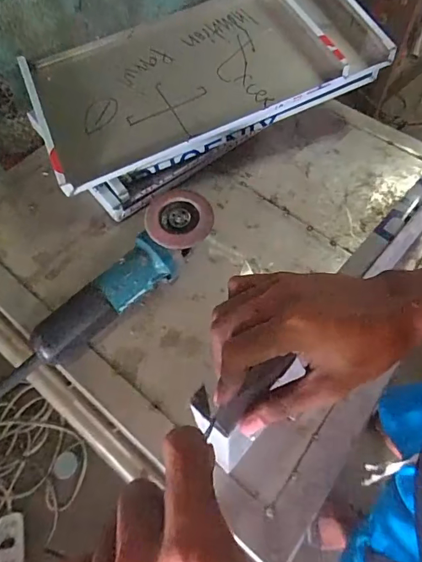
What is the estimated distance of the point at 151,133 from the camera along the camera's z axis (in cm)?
70.5

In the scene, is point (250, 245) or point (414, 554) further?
point (250, 245)

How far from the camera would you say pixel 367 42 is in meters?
0.700

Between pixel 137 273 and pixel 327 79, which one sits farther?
pixel 327 79

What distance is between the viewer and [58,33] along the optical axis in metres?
1.146

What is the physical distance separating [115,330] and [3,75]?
33.59 inches

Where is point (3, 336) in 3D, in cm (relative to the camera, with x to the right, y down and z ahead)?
(-33.0, 8.0, 73.9)

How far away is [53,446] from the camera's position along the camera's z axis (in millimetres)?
1352

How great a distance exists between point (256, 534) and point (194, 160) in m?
0.522

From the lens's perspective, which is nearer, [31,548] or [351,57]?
[351,57]

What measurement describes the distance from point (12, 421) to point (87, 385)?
2.837 ft

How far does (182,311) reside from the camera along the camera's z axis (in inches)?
25.75

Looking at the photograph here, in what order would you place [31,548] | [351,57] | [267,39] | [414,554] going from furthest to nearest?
1. [31,548]
2. [267,39]
3. [351,57]
4. [414,554]

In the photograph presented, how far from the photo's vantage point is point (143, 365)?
616mm

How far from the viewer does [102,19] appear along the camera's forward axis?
1.204 meters

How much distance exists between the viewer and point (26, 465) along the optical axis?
4.323 ft

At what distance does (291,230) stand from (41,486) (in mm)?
1026

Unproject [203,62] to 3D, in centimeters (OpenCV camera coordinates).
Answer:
(-1.3, -39.0, 72.8)

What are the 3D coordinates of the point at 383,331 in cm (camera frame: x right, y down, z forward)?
(10.8, 2.9, 28.1)

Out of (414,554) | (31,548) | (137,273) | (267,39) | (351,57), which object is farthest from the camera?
(31,548)

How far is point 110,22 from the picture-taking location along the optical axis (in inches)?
48.59

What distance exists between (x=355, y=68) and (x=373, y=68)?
0.045 m

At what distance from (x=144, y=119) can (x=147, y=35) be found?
178 mm
